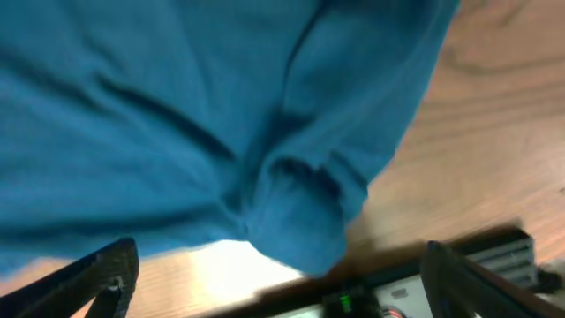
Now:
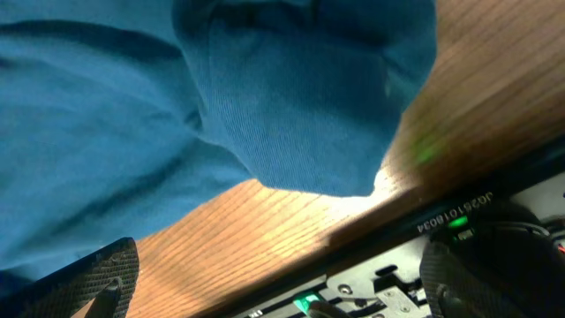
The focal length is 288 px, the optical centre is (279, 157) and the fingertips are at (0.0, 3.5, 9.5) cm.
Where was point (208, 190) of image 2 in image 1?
[200, 240]
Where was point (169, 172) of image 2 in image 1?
[176, 220]
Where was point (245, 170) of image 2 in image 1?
[237, 234]
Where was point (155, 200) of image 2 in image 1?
[154, 235]
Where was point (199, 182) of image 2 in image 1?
[198, 233]
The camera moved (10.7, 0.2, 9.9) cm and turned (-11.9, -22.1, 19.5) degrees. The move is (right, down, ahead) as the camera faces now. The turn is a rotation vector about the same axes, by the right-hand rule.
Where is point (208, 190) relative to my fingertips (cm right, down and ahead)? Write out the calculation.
In image 1: (200, 240)
Lens distortion: small
Without the rotation = (200, 240) rotated by (11.9, 22.1, -19.5) degrees = (333, 180)
Disparity in x = 333 - 208 = 125 px
Pixels from centre = 333 - 279 = 54 px
Depth = (focal length × move right - pixels from centre × move ahead) / disparity = (288 × 10.7 - 54 × 9.9) / 125 = (3081.6 - 534.6) / 125 = 2547 / 125 = 20.4 cm
Right of the camera = (x - centre x) × depth / focal length = (208 - 279) × 20.4 / 288 = -5.0 cm
Down from the camera = (y - centre y) × depth / focal length = (190 - 157) × 20.4 / 288 = 2.3 cm
Offset = (right, down, depth) - fingertips = (-5.0, 2.3, 20.4) - (0.0, 3.5, 9.5) = (-5.0, -1.2, 10.9) cm
Between the fingers? no
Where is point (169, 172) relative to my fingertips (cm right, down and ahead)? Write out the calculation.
In image 1: (176, 220)
Lens distortion: small
Without the rotation = (176, 220) rotated by (11.9, 22.1, -19.5) degrees = (306, 168)
Disparity in x = 306 - 169 = 137 px
Pixels from centre = 306 - 279 = 27 px
Depth = (focal length × move right - pixels from centre × move ahead) / disparity = (288 × 10.7 - 27 × 9.9) / 137 = (3081.6 - 267.3) / 137 = 2814.3 / 137 = 20.5 cm
Right of the camera = (x - centre x) × depth / focal length = (169 - 279) × 20.5 / 288 = -7.8 cm
Down from the camera = (y - centre y) × depth / focal length = (172 - 157) × 20.5 / 288 = 1.1 cm
Offset = (right, down, depth) - fingertips = (-7.8, 1.1, 20.5) - (0.0, 3.5, 9.5) = (-7.8, -2.4, 11.0) cm
Between the fingers? no
